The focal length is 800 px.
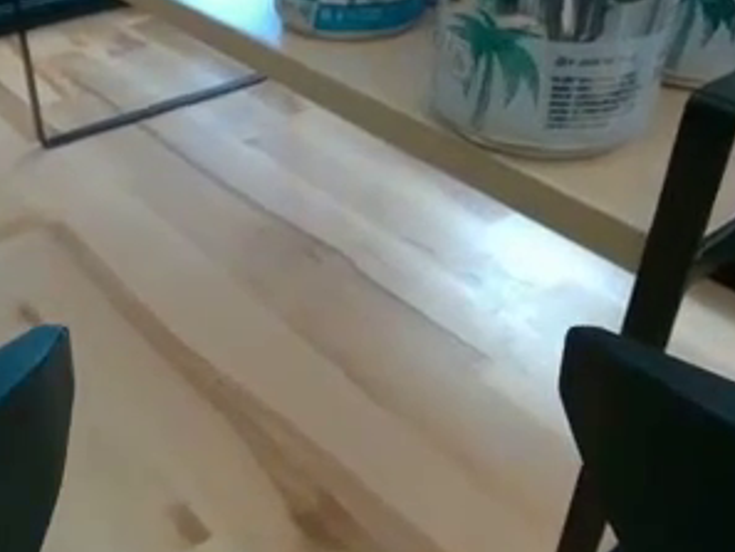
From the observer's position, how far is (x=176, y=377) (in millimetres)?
343

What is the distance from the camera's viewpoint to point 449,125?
219 mm

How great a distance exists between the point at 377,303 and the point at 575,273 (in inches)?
4.05

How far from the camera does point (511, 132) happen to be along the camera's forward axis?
7.87 inches

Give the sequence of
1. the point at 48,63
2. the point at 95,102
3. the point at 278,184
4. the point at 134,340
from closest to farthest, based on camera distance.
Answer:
the point at 134,340, the point at 278,184, the point at 95,102, the point at 48,63

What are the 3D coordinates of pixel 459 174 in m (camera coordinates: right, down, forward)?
(0.023, -0.027, 0.217)

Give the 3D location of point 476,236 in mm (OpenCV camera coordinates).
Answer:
(56, -21, 440)

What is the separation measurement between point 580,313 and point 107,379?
0.715ft

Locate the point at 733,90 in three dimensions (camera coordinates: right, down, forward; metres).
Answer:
(0.069, -0.035, 0.161)

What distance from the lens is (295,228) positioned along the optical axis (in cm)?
43.8

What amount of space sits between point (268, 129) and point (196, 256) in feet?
0.483

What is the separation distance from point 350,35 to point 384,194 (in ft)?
0.686

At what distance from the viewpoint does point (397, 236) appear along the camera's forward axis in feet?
1.433

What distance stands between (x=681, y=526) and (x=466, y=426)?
246 millimetres

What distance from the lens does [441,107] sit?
0.697 ft

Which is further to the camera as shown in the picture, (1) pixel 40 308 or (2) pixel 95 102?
(2) pixel 95 102

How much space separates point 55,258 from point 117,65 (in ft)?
0.843

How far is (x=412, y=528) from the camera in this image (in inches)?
11.52

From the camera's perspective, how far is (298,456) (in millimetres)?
315

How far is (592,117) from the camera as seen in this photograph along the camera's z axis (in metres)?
0.196

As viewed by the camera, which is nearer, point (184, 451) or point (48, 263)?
point (184, 451)

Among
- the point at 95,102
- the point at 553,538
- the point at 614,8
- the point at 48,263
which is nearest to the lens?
the point at 614,8

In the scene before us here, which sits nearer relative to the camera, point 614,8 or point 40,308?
point 614,8
